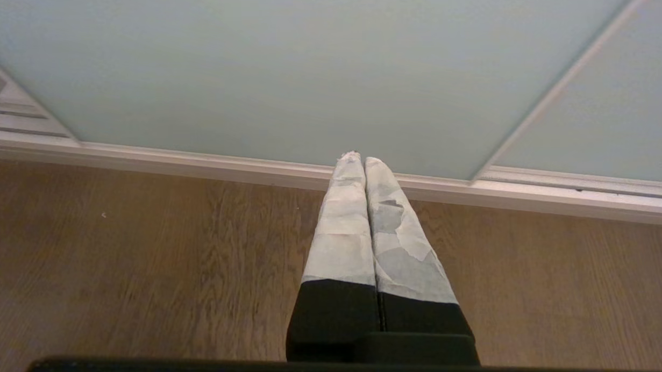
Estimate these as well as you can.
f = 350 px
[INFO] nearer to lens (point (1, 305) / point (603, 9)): point (603, 9)
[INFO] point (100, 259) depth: 67 centimetres
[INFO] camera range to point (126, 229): 70 centimetres
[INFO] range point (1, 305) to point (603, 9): 103 centimetres
